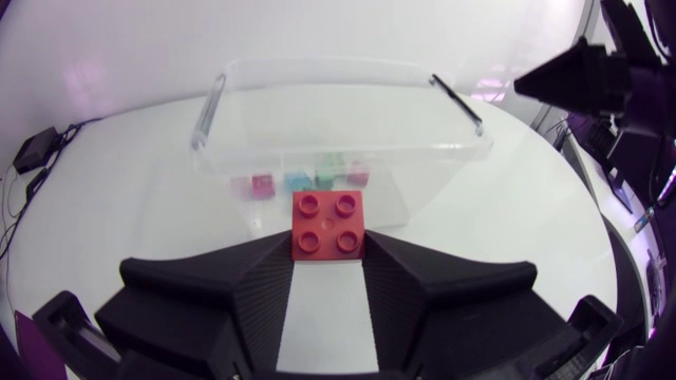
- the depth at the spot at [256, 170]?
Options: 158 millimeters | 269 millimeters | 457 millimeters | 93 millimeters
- 158 millimeters
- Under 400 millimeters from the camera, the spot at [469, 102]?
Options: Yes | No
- No
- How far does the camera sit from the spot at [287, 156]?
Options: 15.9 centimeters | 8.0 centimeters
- 15.9 centimeters
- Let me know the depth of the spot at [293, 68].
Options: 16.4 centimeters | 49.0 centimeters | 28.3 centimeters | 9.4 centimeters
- 28.3 centimeters
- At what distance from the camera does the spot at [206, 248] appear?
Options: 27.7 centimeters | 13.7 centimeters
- 27.7 centimeters
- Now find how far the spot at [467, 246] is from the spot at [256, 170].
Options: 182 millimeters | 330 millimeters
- 330 millimeters
